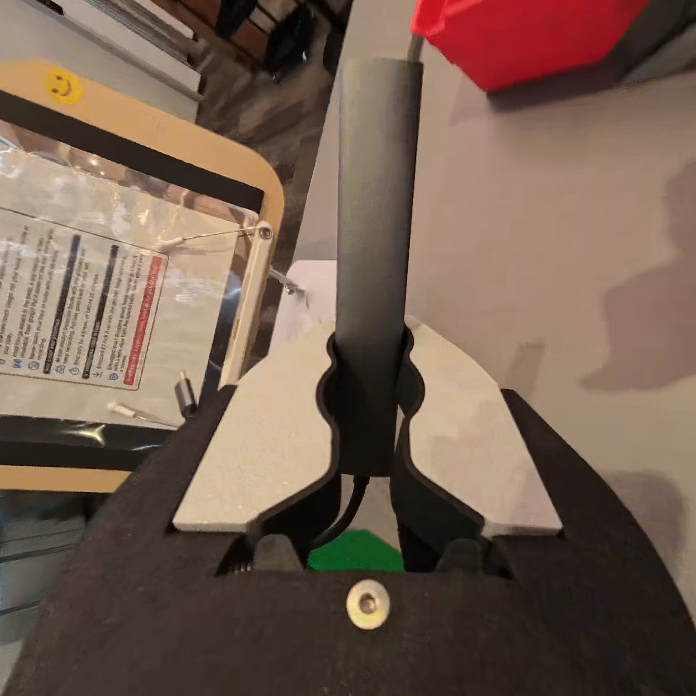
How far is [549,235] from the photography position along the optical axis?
287mm

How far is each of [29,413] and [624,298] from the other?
0.471 m

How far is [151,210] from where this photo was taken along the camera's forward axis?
333 millimetres

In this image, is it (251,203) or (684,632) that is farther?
(251,203)

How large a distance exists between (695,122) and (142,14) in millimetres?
4937

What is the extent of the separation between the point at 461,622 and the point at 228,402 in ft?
0.216

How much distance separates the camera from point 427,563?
318mm

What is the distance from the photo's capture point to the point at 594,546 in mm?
58

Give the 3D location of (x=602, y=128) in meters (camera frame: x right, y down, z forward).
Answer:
(0.200, -0.171, 0.269)

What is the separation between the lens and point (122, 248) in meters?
0.330

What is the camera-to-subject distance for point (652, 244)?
234 millimetres

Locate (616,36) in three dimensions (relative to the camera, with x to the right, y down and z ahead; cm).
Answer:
(19.4, -22.4, 24.7)

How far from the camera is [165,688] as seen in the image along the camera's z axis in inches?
1.71

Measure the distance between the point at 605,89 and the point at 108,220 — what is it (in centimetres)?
41.7

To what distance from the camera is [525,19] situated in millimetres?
254

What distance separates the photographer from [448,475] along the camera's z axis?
2.76 inches

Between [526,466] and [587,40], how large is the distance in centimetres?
34.4

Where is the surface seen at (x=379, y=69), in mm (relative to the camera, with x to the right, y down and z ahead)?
(8, -69, 89)

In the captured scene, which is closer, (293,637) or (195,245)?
(293,637)

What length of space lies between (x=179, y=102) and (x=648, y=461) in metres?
4.428

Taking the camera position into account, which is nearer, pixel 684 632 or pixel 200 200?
pixel 684 632
